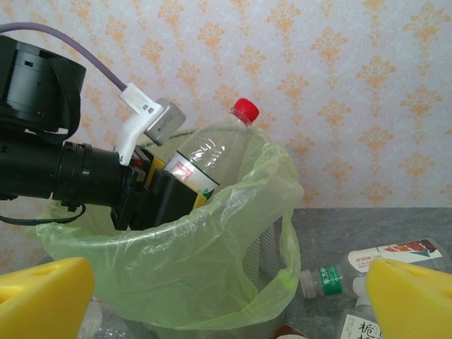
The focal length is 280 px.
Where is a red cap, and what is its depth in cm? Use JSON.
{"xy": [245, 111], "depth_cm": 33.8}
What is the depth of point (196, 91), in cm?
60.6
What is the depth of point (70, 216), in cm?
31.6
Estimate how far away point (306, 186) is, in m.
0.625
